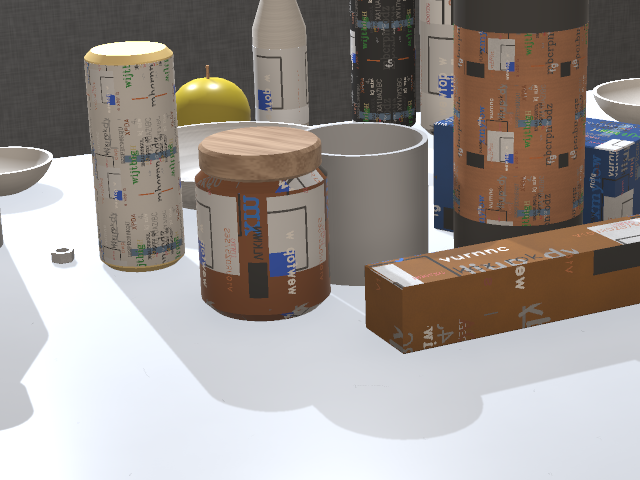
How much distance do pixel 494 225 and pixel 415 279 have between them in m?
0.095

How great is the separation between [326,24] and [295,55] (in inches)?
114.69

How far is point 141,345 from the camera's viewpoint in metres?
0.794

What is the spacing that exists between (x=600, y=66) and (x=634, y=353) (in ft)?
12.512

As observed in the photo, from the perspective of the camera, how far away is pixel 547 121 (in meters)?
0.824

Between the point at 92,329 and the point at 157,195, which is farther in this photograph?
the point at 157,195

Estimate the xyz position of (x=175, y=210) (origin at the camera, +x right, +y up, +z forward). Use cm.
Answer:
(-8.8, 1.8, 90.6)

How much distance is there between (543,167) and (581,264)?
0.063m

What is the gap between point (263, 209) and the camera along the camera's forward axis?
31.34 inches

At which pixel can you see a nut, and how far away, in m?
[62, 255], 0.925 m

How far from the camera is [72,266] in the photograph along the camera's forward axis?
3.023ft

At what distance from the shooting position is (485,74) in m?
0.822

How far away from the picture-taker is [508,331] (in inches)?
31.36

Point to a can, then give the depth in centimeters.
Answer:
(135,155), 88.0 centimeters

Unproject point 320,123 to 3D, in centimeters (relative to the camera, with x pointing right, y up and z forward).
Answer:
(0.1, 32.4, 412.6)

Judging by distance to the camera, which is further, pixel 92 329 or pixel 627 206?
pixel 627 206

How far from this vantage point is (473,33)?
82.1cm

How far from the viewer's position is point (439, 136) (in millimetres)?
949

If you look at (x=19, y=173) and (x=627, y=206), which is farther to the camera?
(x=19, y=173)
